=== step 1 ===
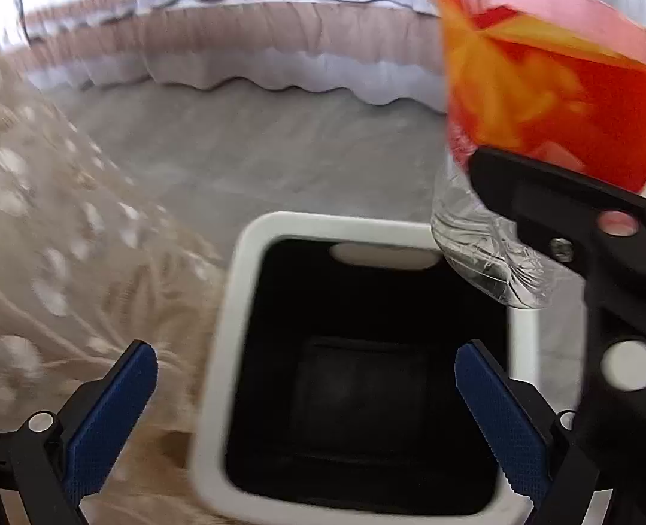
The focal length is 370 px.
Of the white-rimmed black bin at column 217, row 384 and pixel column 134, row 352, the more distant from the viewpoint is the white-rimmed black bin at column 217, row 384.
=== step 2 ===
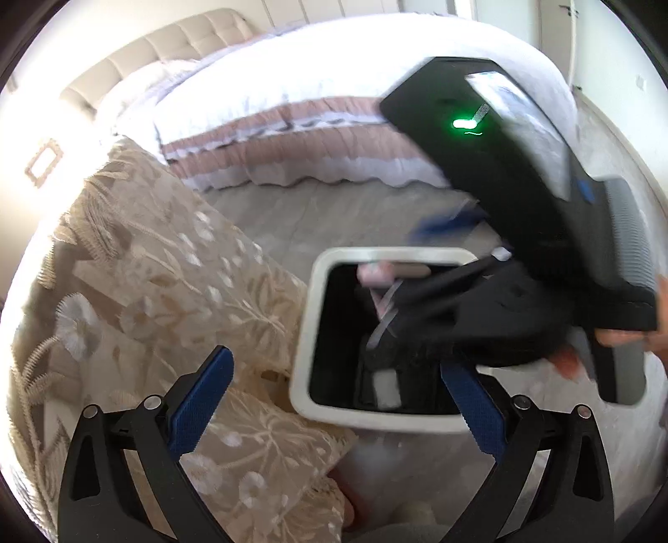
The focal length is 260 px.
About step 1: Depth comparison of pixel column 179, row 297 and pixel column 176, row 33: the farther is pixel column 176, row 33.
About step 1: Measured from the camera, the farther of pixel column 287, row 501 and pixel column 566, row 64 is pixel column 287, row 501.
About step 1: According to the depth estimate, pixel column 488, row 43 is sixty millimetres from the camera.
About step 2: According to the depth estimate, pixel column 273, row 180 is eight hundred seventy-five millimetres from the camera.
